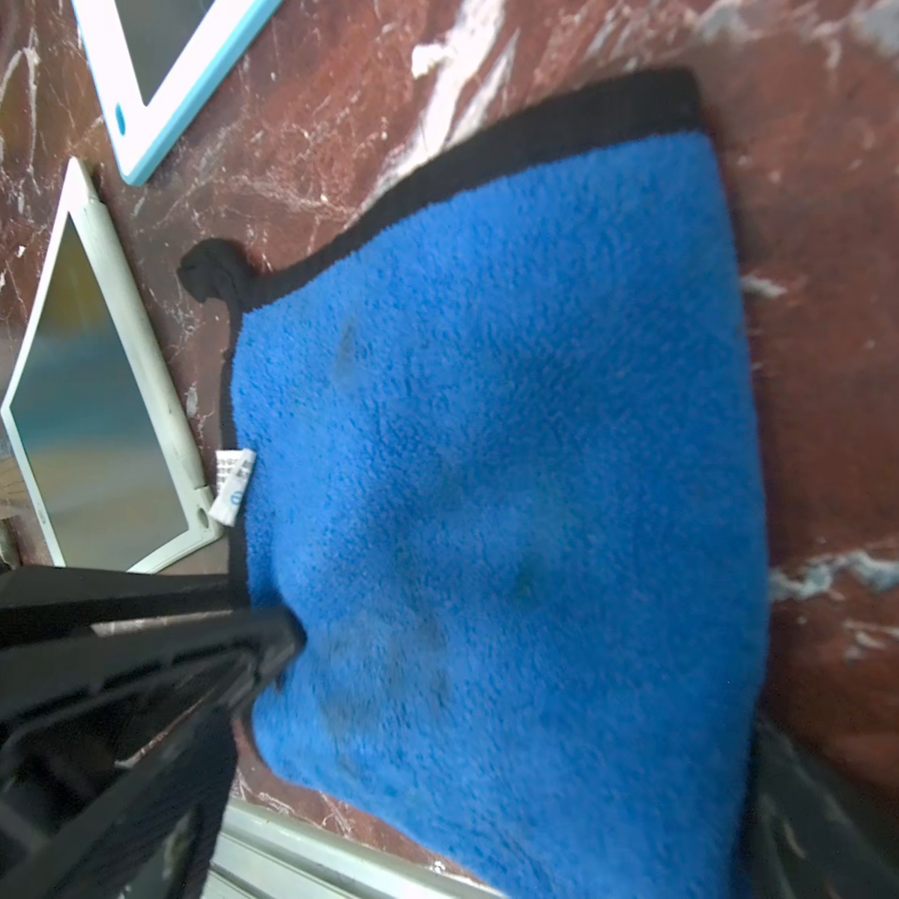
Depth-wise, along the approach, the white tablet @ (x=94, y=419) lies in front of the fingers by 6.6 inches.
Along the tool axis, the cloth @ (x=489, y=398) sits beyond the tool tip by 1.2 inches.
To reach the white tablet @ (x=94, y=419), the hand has to go left.
The alignment correction needed for the cloth in the tool frame is 0.1 inches to the right and 2.0 inches up.
